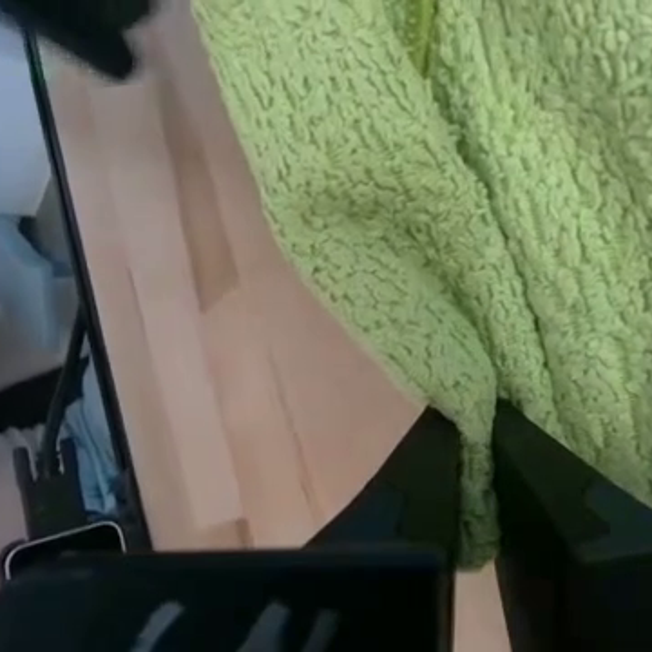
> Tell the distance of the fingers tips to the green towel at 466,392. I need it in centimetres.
1.1 centimetres
